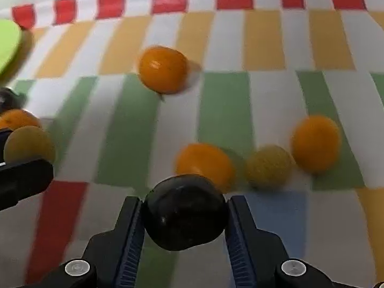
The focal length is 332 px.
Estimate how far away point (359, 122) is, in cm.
22.0
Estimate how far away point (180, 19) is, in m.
0.353
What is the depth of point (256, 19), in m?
0.333
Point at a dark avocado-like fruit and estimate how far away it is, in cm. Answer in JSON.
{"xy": [186, 218], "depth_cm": 11.0}
